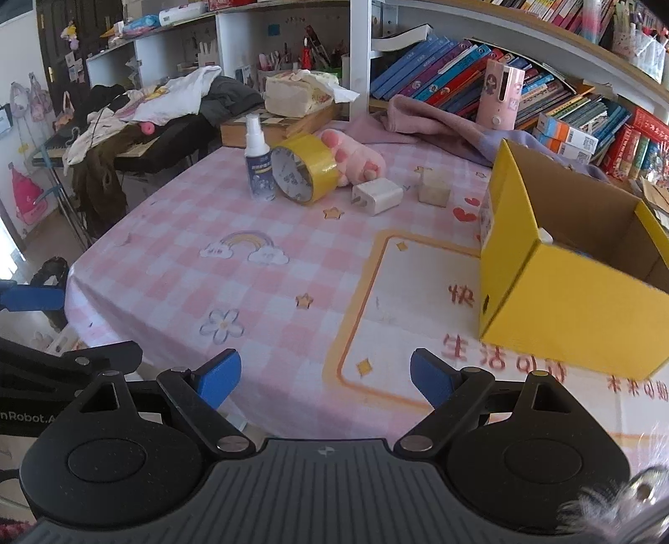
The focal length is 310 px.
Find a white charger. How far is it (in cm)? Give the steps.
Position in the image: (376, 196)
Edges: (353, 203), (402, 189)
Size in pixels = sqrt((402 - 353)**2 + (203 - 189)**2) = 51 px
Real size ~ 6.5 cm
Distance = focal length * real size / size in pixels = 310 * 6.5 / 51 = 39.5 cm
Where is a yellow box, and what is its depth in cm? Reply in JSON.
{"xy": [577, 289], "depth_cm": 17.1}
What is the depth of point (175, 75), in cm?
90.7
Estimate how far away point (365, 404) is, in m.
0.216
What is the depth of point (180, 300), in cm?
28.5
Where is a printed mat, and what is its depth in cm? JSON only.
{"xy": [402, 318], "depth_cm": 27.0}
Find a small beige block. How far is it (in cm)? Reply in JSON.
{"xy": [434, 188], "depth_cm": 38.3}
